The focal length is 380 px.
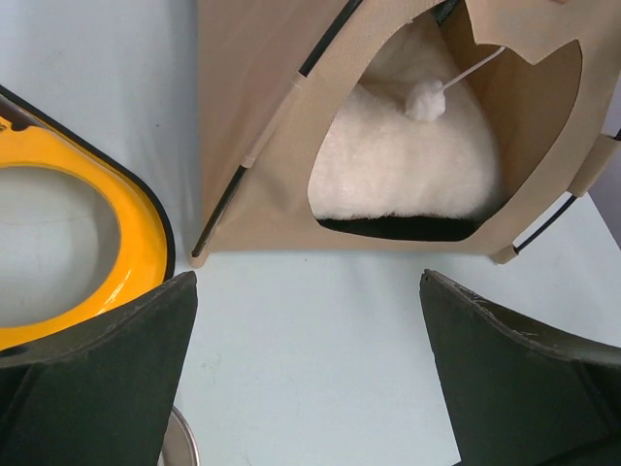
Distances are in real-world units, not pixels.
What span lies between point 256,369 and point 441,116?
313mm

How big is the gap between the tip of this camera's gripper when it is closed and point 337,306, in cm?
25.4

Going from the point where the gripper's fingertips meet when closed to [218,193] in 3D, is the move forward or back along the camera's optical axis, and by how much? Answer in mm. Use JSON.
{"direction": "forward", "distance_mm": 146}

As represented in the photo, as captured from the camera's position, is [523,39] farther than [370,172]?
No

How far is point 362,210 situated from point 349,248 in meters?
0.063

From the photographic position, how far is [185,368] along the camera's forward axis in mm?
317

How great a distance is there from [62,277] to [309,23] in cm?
27.6

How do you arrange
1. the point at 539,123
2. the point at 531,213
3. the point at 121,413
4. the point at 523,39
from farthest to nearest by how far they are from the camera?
the point at 531,213 → the point at 539,123 → the point at 523,39 → the point at 121,413

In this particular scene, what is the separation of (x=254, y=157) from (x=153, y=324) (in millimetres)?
167

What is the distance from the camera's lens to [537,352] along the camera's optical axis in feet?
0.236

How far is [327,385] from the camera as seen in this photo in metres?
0.357

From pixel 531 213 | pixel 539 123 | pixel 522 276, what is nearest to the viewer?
pixel 539 123

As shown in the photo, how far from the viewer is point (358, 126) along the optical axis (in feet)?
1.120

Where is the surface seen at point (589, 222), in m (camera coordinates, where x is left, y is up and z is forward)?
(-0.485, 0.019, 0.644)

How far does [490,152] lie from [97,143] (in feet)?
1.316

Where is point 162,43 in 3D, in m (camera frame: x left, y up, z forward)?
(0.179, 0.231, 0.454)

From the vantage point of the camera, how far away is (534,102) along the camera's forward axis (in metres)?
0.380

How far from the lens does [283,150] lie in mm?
266

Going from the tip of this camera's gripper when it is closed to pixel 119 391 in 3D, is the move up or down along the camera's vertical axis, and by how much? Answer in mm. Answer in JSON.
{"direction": "down", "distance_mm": 20}

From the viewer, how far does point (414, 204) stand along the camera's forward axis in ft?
1.183

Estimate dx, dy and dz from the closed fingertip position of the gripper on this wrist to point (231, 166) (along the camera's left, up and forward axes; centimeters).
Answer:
(5.6, 6.7, 12.8)

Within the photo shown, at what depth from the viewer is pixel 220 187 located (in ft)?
0.959

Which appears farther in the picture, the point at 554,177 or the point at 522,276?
the point at 522,276

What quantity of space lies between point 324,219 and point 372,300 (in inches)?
4.45

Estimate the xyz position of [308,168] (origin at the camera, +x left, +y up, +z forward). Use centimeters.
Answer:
(0.2, 5.0, 28.6)

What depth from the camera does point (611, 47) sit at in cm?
27.8

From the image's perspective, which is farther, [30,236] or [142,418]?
[30,236]
